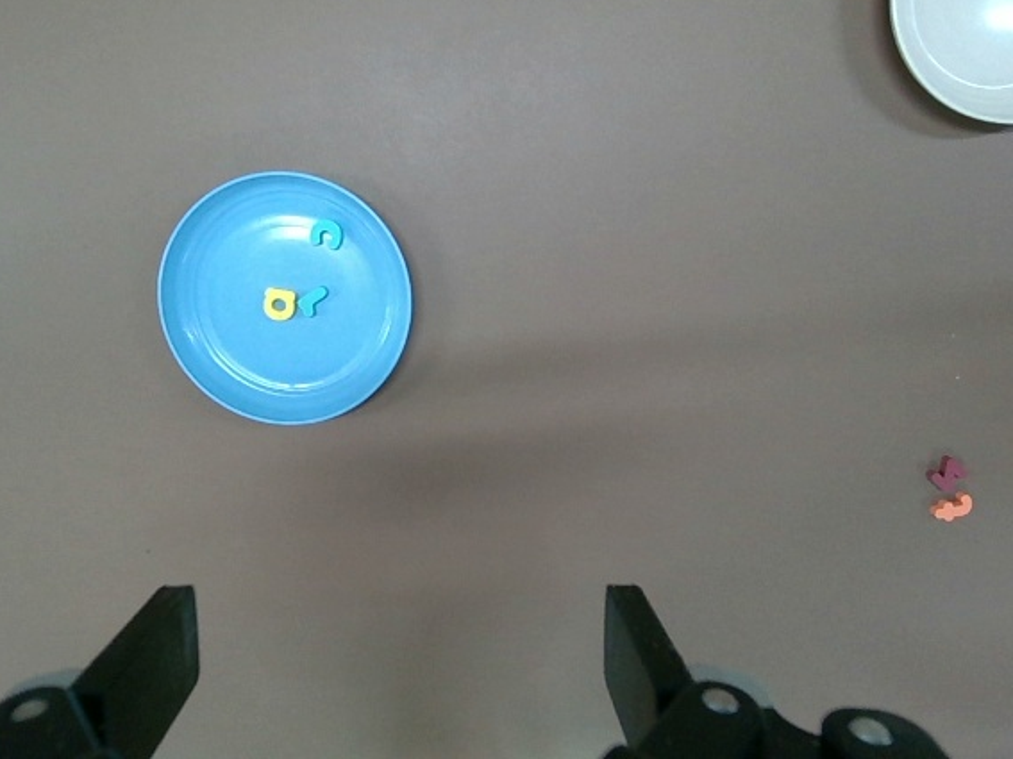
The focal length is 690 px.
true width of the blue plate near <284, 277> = 19.9 centimeters
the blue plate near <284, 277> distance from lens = 54.9 centimeters
